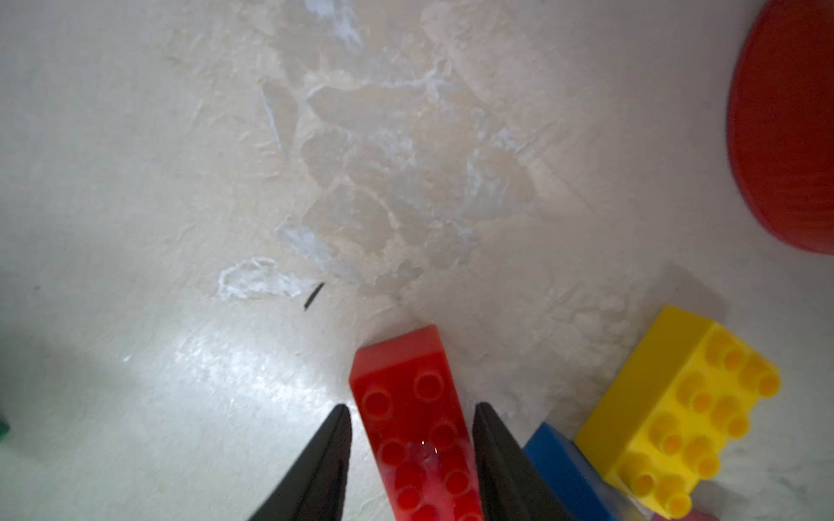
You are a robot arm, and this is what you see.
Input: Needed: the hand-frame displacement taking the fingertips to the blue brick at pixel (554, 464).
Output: right by 2.0 inches / down by 0.9 inches / forward by 0.1 inches
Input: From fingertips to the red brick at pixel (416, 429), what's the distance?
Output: 0.2 inches
